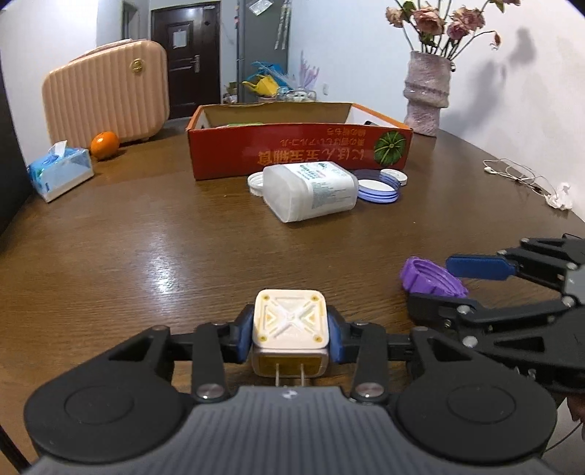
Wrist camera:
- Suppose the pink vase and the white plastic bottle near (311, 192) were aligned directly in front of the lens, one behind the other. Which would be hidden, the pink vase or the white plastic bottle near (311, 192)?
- The pink vase.
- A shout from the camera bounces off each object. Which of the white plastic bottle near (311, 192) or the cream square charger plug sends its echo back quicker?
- The cream square charger plug.
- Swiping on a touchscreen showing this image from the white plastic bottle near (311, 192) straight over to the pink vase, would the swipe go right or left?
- Right.
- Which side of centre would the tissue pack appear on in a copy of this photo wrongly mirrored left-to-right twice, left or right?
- Left.
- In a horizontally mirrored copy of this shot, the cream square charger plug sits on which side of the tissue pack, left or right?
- Left.
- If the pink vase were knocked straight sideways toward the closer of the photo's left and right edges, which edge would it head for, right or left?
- Right.
